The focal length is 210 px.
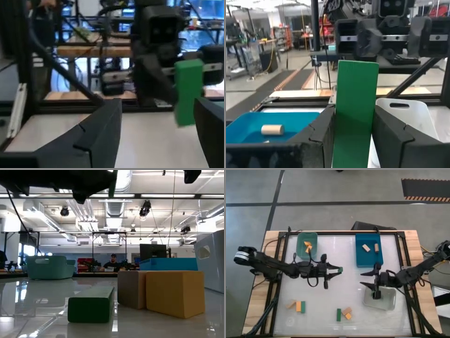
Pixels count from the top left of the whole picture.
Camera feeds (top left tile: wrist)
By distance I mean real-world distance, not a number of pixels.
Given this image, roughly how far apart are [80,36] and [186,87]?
180.5cm

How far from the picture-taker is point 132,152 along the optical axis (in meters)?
0.495

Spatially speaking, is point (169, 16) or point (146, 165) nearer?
point (169, 16)

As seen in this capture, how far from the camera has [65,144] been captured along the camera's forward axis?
63mm

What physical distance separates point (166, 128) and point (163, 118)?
2.24 inches

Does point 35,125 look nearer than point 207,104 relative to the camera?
No

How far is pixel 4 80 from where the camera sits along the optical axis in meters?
3.042

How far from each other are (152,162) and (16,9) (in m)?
0.511

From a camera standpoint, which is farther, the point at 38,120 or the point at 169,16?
the point at 38,120

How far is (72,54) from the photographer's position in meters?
1.636

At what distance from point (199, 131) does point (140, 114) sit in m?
0.572

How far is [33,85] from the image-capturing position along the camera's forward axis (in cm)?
64.9

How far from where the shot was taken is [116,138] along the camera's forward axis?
91 mm

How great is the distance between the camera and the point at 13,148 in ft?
1.753

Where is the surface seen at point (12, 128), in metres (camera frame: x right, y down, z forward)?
(-0.256, 0.116, 0.594)

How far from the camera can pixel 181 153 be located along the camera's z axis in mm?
481

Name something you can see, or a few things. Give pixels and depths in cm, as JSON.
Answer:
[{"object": "green block", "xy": [188, 90], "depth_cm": 20.4}]

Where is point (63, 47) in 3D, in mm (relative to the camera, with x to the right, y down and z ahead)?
(-375, -294, 1706)
